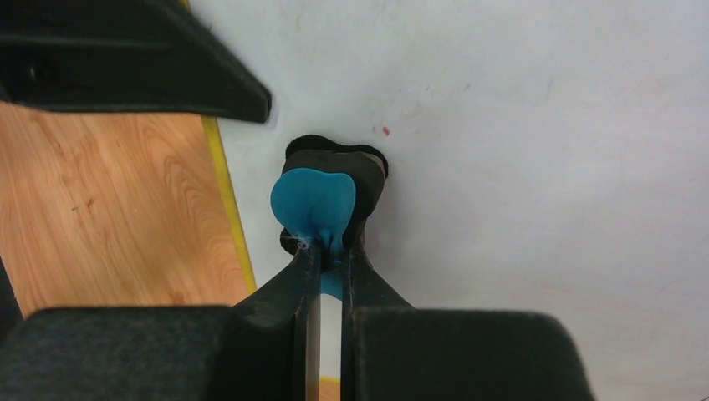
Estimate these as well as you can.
How far away does the small blue eraser seen at column 312, row 201 sit from the point where this was shot? 116 millimeters
From where the camera sits, does the surface at column 360, row 193 lie nearer than the surface at column 524, row 301? True or false? true
Judging by depth only, is the surface at column 525, row 241 nearer to the viewer than the surface at column 609, row 30? True or false? false
Estimate the distance between the camera and the surface at column 162, row 297. 294 millimeters
How far is the surface at column 25, row 72 from where the picture was taken? 112 millimeters
Estimate the distance between the camera and the surface at column 650, row 256. 140 millimeters
How far is the surface at column 609, row 30 located from the small blue eraser seen at column 312, row 201? 98 millimeters
